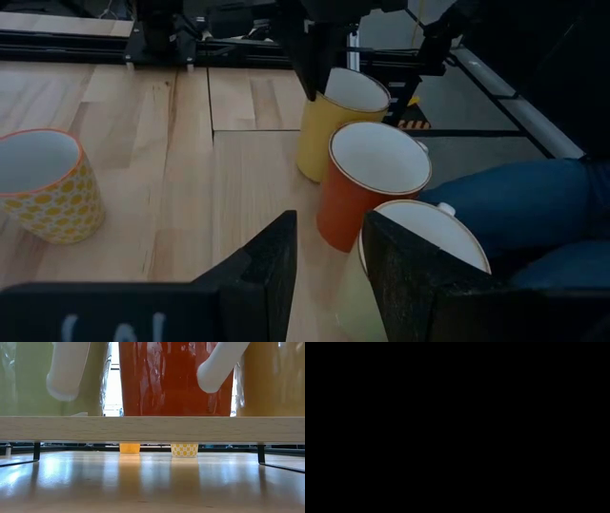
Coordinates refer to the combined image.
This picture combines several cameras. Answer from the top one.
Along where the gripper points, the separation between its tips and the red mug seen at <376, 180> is 0.150 metres.
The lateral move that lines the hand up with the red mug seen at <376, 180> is 0.049 metres right.
